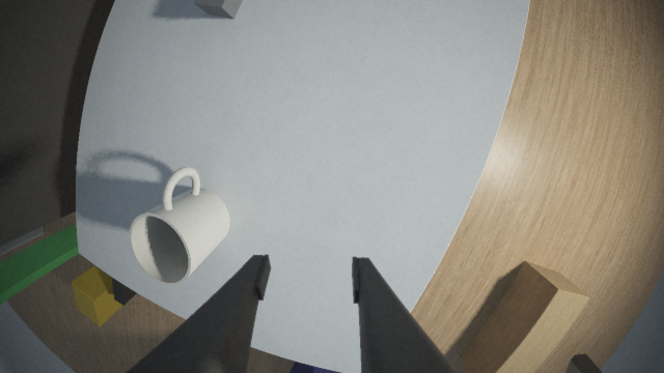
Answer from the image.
> Which is closer to your fingertips, the mug or the surface at x=240, y=24? Answer in JSON.
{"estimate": "mug"}
> What translation, sideways and vertical only, points the jaws at the surface at x=165, y=133? I need it in m. Answer in JSON. Count left and up as positive.
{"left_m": 0.208, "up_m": 0.001}
> How far forward of the tool tip is the surface at x=368, y=239, along the tool axis? I need it in m. Answer in JSON.
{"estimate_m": 0.170}
> how much to nudge the hand left or right for the surface at x=368, y=239
I need it in m. Answer in JSON. Use signs: + is left.
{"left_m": -0.052}
> How far should the end effector advance along its axis to be level with the surface at x=165, y=133? I need it in m. Answer in JSON.
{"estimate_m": 0.209}
